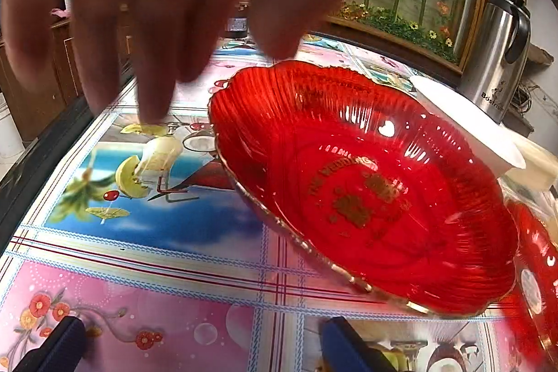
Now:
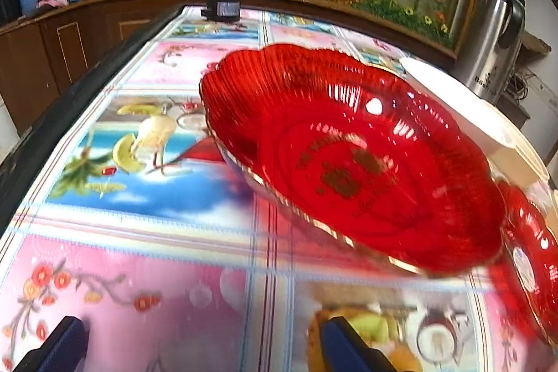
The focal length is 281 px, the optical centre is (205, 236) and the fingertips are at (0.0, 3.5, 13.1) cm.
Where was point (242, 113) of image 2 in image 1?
[251, 135]
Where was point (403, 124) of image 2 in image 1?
[415, 146]
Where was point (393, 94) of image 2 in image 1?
[405, 115]
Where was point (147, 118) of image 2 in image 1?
[152, 139]
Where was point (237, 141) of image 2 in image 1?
[245, 165]
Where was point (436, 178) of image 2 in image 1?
[448, 203]
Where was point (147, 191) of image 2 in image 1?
[150, 218]
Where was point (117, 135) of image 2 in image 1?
[121, 156]
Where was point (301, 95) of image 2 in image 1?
[311, 116]
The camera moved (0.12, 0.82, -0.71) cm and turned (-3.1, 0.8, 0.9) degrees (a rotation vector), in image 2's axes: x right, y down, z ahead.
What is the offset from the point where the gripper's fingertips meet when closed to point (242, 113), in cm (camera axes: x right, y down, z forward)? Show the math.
Match in image 1: (251, 135)
Lens distortion: small
With the camera's turn undone = (251, 135) rotated by (3.1, -0.8, -0.9) degrees = (246, 117)
Disparity in x = 246 − 242 = 4 px, too small to triangulate
Estimated depth ≈ 17.1 cm
Right of the camera ≈ 2.5 cm
Down from the camera ≈ -8.1 cm
Offset = (right, down, depth) − fingertips = (2.5, -8.1, 17.1) − (0.0, 3.5, 13.1) = (2.5, -11.6, 4.0) cm
Between the fingers? no
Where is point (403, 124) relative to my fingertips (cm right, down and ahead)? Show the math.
Match in image 1: (415, 146)
Lens distortion: too large to triangulate
Estimated depth ≈ 16.9 cm
Right of the camera ≈ 15.8 cm
Down from the camera ≈ -8.9 cm
Offset = (right, down, depth) − fingertips = (15.8, -8.9, 16.9) − (0.0, 3.5, 13.1) = (15.8, -12.4, 3.8) cm
Between the fingers? no
